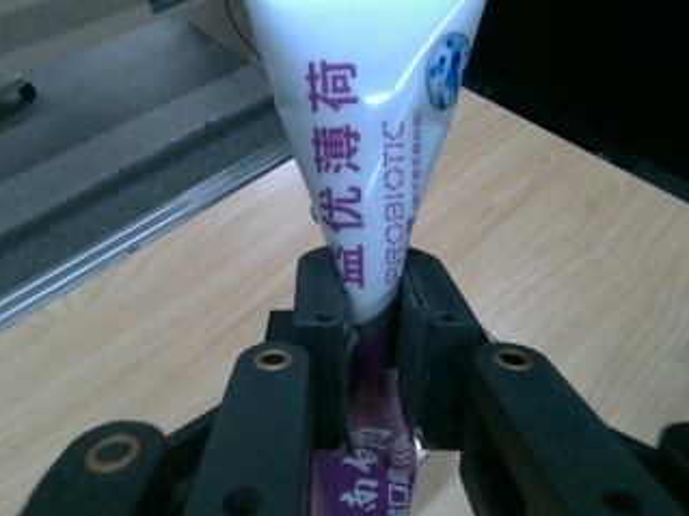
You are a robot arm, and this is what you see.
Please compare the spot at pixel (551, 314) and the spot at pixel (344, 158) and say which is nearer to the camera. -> The spot at pixel (344, 158).
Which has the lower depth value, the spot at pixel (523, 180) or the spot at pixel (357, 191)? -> The spot at pixel (357, 191).
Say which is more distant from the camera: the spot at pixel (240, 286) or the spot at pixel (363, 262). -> The spot at pixel (240, 286).
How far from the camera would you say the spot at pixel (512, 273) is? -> 15.9 in.
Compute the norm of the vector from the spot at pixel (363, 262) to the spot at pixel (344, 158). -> 0.8 in.
